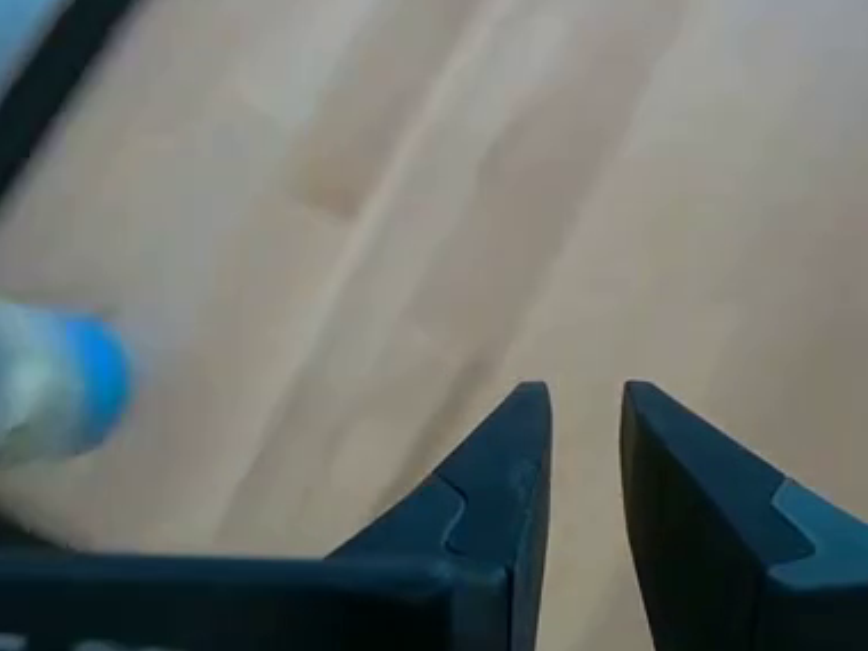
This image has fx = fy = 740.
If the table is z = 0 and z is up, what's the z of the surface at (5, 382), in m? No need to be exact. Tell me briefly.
Its height is 0.09 m.
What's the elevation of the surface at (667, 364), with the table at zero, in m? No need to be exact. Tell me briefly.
It's 0.00 m up.
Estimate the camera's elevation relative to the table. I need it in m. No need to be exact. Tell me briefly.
It's 0.36 m up.
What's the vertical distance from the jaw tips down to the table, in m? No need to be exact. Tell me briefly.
I'd estimate 0.25 m.
